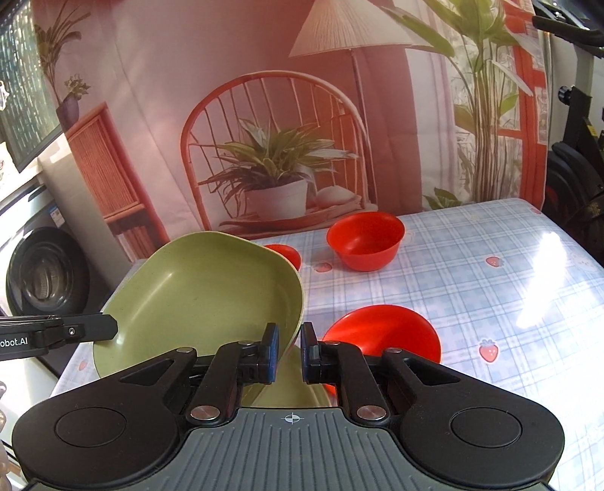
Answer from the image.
**Question:** Compute the depth of the washing machine located at (x=45, y=272) in camera coordinates. I need it in cm.
**Answer:** 104.9 centimetres.

**Question:** Roughly how far is the spot at (x=445, y=157) from the washing machine located at (x=45, y=272) in the actual scene? I need it in cm.
**Answer:** 170.0 centimetres.

**Question:** Give me the range from the camera to the red dish located at (x=381, y=334). I need it in cm.
**Answer:** 29.4 centimetres.

**Question:** Between the spot at (x=207, y=220) and the red dish located at (x=381, y=334), how far is it? I need it in cm.
**Answer:** 53.7 centimetres.

**Question:** which is deeper the spot at (x=207, y=220) or the spot at (x=172, y=69)
**Answer:** The spot at (x=207, y=220).

**Question:** Estimate, in the real 3D scene, the distance from the spot at (x=216, y=338) to the spot at (x=499, y=177). I need it in cm.
**Answer:** 70.7 centimetres.

